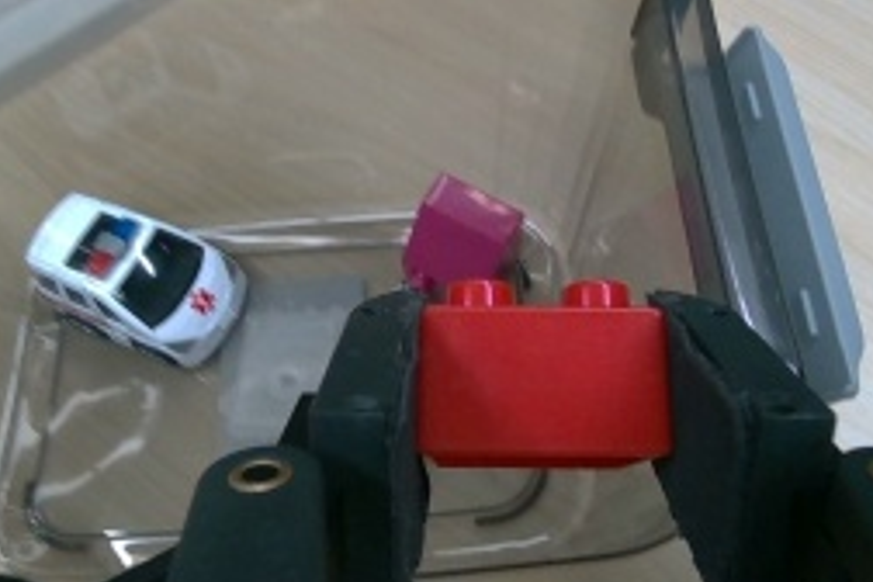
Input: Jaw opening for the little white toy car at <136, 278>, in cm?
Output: A gripper closing on the little white toy car at <136, 278> needs an opening of about 4.3 cm.
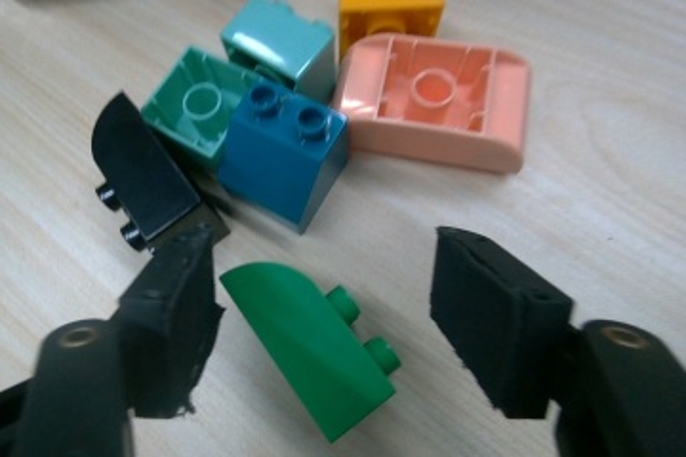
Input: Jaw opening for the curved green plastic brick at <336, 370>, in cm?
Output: A gripper closing on the curved green plastic brick at <336, 370> needs an opening of about 2.5 cm.
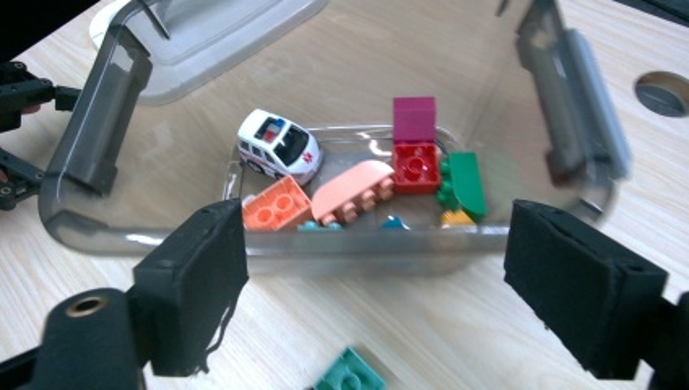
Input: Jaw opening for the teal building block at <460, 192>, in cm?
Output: A gripper closing on the teal building block at <460, 192> needs an opening of about 2.7 cm.
